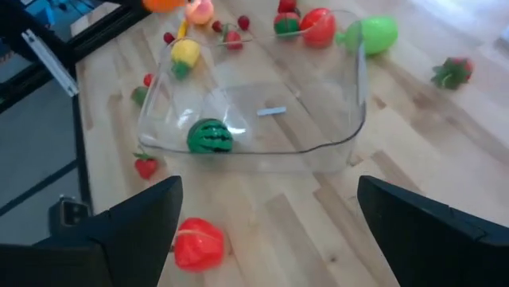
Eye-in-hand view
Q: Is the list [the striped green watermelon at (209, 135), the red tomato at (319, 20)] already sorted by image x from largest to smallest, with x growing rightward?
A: no
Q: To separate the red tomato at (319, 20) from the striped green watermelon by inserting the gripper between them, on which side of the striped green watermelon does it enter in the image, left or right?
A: right
